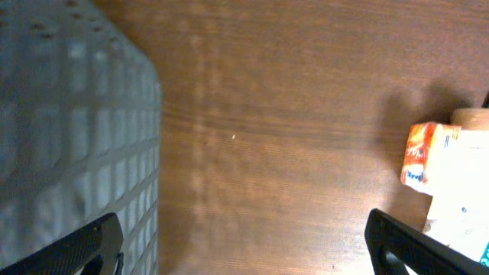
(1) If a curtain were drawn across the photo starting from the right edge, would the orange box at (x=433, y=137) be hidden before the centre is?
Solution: Yes
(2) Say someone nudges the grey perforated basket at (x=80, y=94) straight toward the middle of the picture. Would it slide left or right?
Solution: Right
